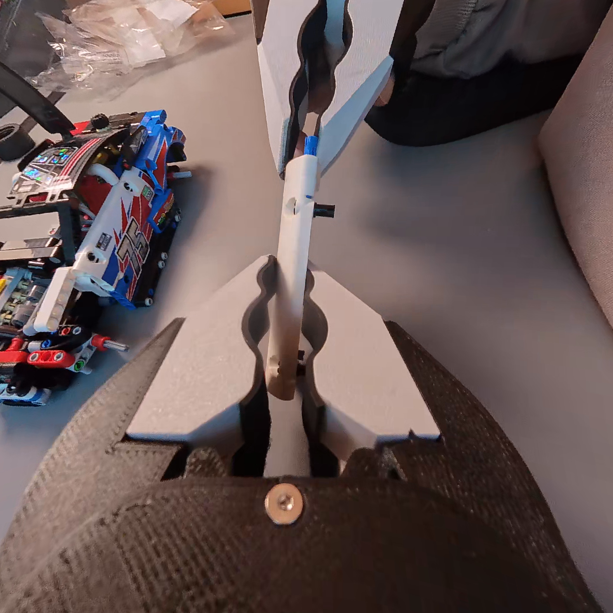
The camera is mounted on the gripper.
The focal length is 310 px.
Q: Is it more than 4 in from the camera to the grey bench near <418, 280>?
A: yes
Q: How long would a straight line from the surface at <375, 55> to the blue pin near <310, 145> be in inches?
A: 2.0 in
Q: Tell me whether the half-built lego car near <91, 252> is closer to the camera than the surface at <249, 400>.
A: no
